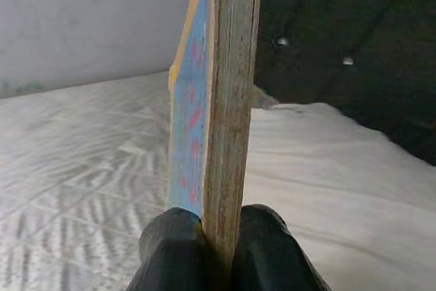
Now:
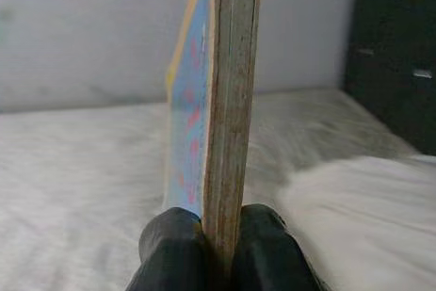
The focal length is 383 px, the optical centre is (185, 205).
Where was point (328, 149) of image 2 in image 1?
hidden
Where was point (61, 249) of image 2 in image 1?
out of view
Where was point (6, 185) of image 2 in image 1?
out of view
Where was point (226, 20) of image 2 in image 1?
moved
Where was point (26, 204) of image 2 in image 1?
out of view
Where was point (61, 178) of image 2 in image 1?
out of view
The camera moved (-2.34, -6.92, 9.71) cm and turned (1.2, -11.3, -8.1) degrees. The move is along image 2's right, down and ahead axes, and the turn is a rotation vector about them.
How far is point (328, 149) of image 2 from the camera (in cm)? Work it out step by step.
Same point in image 1: hidden, so can't triangulate
Depth ≈ 95.7 cm
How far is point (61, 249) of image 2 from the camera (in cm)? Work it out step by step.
Same point in image 1: out of view, so can't triangulate
Depth ≈ 70.1 cm
